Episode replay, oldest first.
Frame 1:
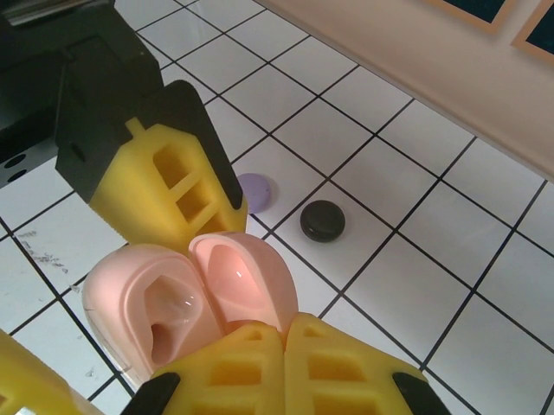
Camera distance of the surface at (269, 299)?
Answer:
7.9 centimeters
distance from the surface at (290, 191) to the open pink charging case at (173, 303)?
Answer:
33.2 centimeters
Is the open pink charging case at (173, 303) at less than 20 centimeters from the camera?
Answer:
yes
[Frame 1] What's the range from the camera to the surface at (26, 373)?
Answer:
6.6 centimeters
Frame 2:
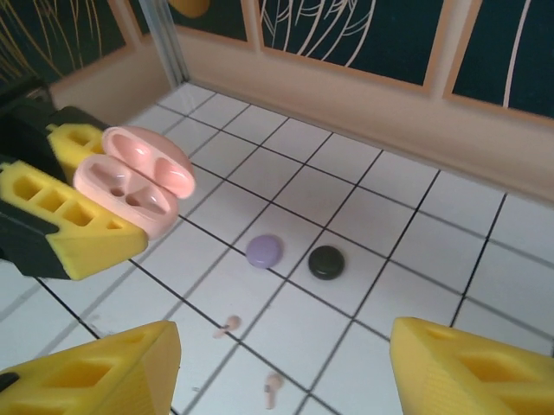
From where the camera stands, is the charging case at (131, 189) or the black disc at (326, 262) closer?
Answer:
the charging case
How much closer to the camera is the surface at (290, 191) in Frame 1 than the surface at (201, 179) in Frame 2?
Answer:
19.3 centimeters
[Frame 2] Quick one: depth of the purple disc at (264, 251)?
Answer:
47.3 centimeters
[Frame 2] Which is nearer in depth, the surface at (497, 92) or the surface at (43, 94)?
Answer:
the surface at (43, 94)
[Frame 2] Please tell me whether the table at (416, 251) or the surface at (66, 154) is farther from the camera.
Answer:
the table at (416, 251)
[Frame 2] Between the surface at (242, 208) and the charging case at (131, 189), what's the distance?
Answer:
39.2 centimeters
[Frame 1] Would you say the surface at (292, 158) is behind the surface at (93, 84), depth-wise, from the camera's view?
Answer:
yes
